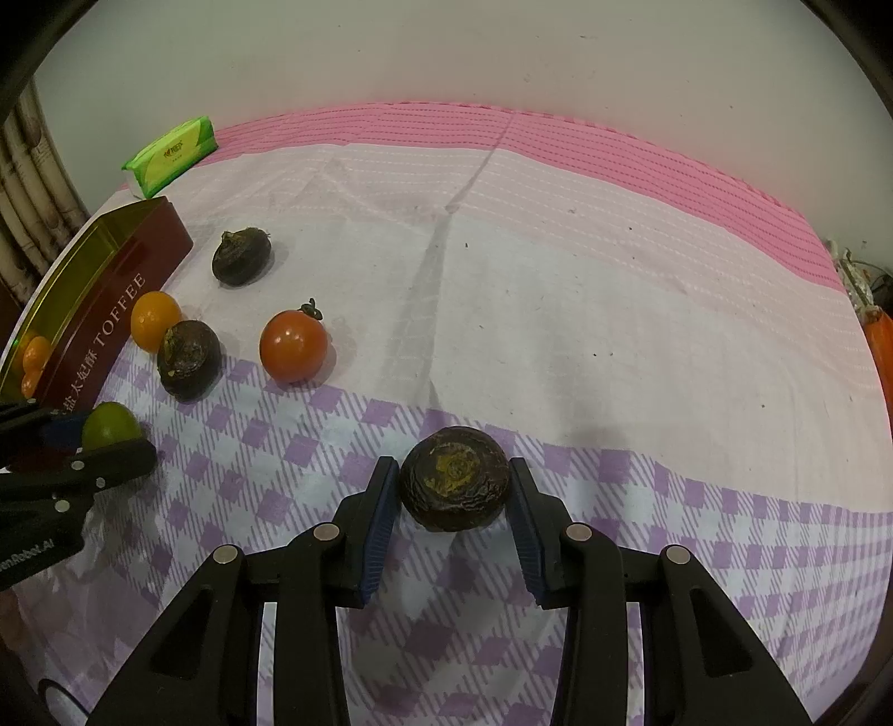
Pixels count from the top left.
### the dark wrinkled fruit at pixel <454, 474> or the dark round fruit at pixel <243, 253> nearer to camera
the dark wrinkled fruit

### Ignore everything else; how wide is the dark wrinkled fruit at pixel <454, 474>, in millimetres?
about 36 mm

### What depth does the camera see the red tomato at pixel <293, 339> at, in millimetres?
about 129 mm

